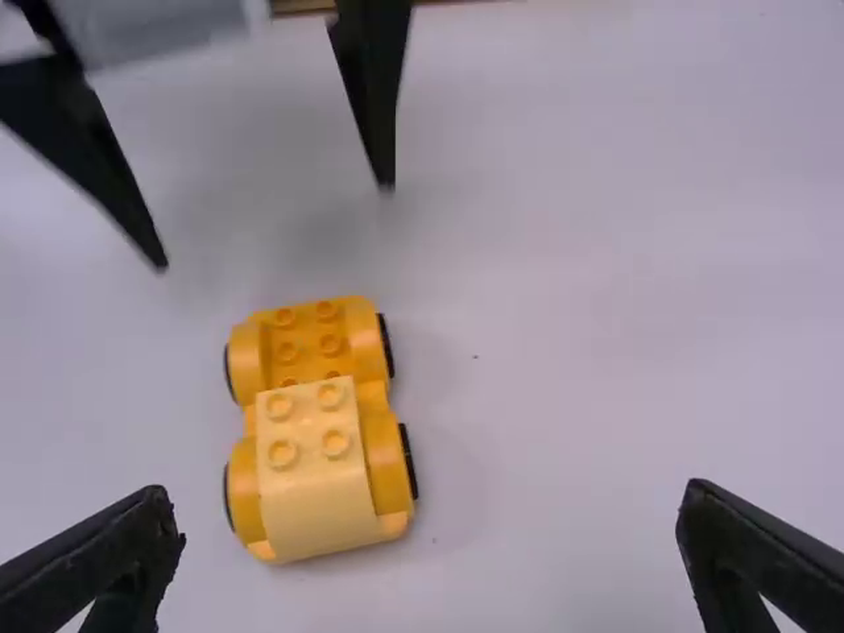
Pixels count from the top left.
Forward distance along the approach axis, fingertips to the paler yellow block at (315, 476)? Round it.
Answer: 2 inches.
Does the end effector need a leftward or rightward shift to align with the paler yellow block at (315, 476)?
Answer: Left.
